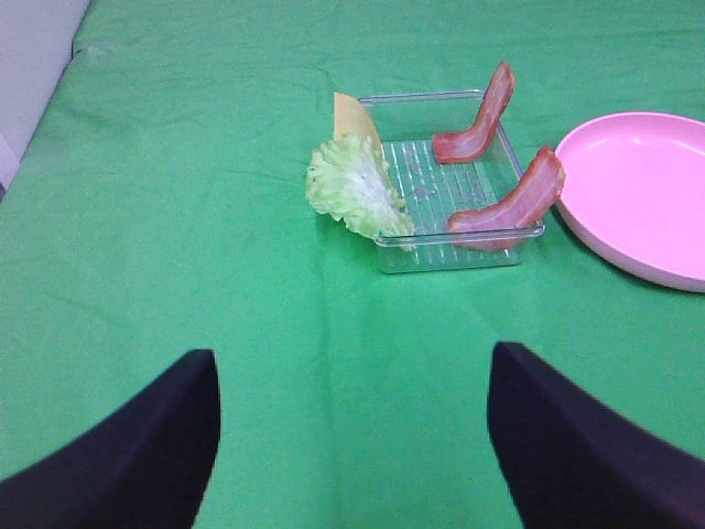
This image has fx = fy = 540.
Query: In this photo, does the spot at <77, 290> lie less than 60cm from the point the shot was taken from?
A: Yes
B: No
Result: A
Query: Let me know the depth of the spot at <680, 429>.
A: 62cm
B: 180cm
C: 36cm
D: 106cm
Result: C
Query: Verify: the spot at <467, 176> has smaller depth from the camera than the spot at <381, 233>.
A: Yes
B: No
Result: B
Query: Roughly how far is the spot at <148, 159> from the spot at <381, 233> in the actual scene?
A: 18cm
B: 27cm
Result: B
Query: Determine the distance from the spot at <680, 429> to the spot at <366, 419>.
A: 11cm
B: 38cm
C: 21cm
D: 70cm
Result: C
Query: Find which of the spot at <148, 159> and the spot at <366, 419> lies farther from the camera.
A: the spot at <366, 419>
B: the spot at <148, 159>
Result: B
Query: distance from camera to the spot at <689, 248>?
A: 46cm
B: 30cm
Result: A
